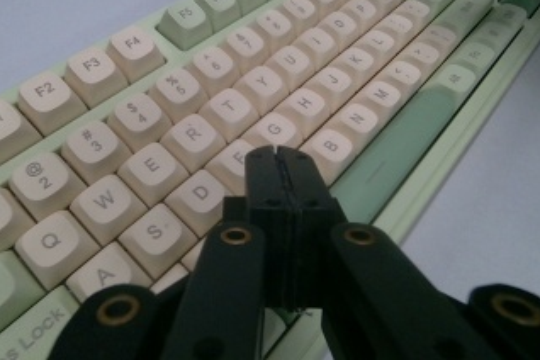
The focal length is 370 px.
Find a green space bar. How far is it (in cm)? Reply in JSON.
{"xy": [367, 185], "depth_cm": 13.0}
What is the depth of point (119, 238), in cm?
11.4
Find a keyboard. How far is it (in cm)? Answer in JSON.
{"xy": [345, 56], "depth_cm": 16.5}
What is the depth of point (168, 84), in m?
0.139
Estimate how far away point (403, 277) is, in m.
0.056
